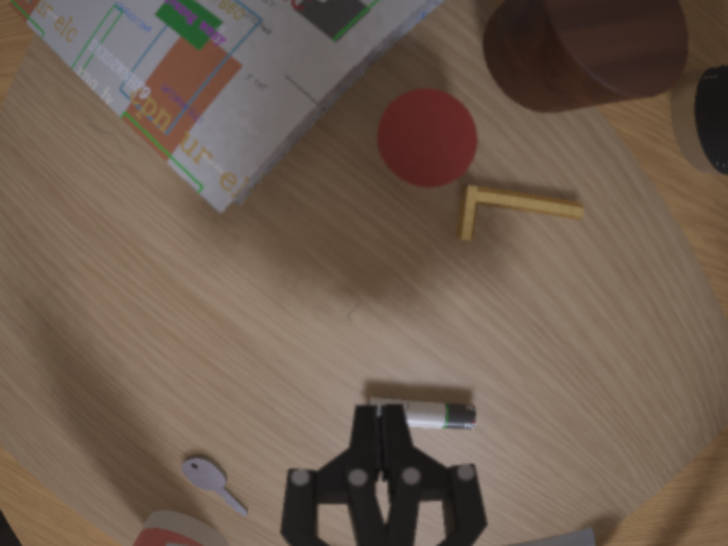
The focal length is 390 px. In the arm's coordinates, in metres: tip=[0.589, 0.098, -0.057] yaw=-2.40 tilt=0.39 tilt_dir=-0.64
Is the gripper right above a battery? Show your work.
Battery: pixel (434, 414)
Going straight down, the gripper lands at: (378, 361)
Error right in the image ≈ 0.023 m
Error up in the image ≈ -0.019 m
Image right, in the arm's axes = (cos(yaw), sin(yaw)) = (cos(-2.40), sin(-2.40)) = (-0.737, -0.675)
Image up, in the arm's axes = (-sin(yaw), cos(yaw)) = (0.675, -0.737)
Move = error right × image right + error up × image up = 0.023 × (-0.737, -0.675) + (-0.019) × (0.675, -0.737) = (-0.030, -0.002) m
New position = tip + move = (0.589, 0.098) + (-0.030, -0.002) = (0.559, 0.096) m
Length of the move = √((-0.030)² + (-0.002)²) = 0.030 m
Lined up (within 0.02 m)? 0.030 ≥ 0.02, so no
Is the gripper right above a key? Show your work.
Key: pixel (210, 478)
Going straight down, the gripper lands at: (378, 361)
Error right in the image ≈ -0.082 m
Error up in the image ≈ -0.074 m
Image right, in the arm's axes = (cos(yaw), sin(yaw)) = (cos(-2.40), sin(-2.40)) = (-0.737, -0.675)
Image up, in the arm's axes = (-sin(yaw), cos(yaw)) = (0.675, -0.737)
Move = error right × image right + error up × image up = -0.082 × (-0.737, -0.675) + (-0.074) × (0.675, -0.737) = (0.010, 0.110) m
New position = tip + move = (0.589, 0.098) + (0.010, 0.110) = (0.599, 0.208) m
Length of the move = √(0.010² + 0.110²) = 0.110 m
Lined up (within 0.02 m)? 0.110 ≥ 0.02, so no
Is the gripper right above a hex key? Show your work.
Hex key: pixel (510, 202)
Going straight down, the gripper lands at: (378, 361)
Error right in the image ≈ 0.043 m
Error up in the image ≈ 0.063 m
Image right, in the arm's axes = (cos(yaw), sin(yaw)) = (cos(-2.40), sin(-2.40)) = (-0.737, -0.675)
Image up, in the arm's axes = (-sin(yaw), cos(yaw)) = (0.675, -0.737)
Move = error right × image right + error up × image up = 0.043 × (-0.737, -0.675) + 0.063 × (0.675, -0.737) = (0.011, -0.075) m
New position = tip + move = (0.589, 0.098) + (0.011, -0.075) = (0.600, 0.023) m
Length of the move = √(0.011² + (-0.075)²) = 0.076 m
Lined up (within 0.02 m)? 0.076 ≥ 0.02, so no
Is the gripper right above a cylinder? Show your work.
Cylinder: pixel (427, 138)
Going straight down, the gripper lands at: (378, 361)
Error right in the image ≈ 0.011 m
Error up in the image ≈ 0.082 m
Image right, in the arm's axes = (cos(yaw), sin(yaw)) = (cos(-2.40), sin(-2.40)) = (-0.737, -0.675)
Image up, in the arm's axes = (-sin(yaw), cos(yaw)) = (0.675, -0.737)
Move = error right × image right + error up × image up = 0.011 × (-0.737, -0.675) + 0.082 × (0.675, -0.737) = (0.047, -0.068) m
New position = tip + move = (0.589, 0.098) + (0.047, -0.068) = (0.636, 0.030) m
Length of the move = √(0.047² + (-0.068)²) = 0.083 m
Lined up (within 0.02 m)? 0.083 ≥ 0.02, so no
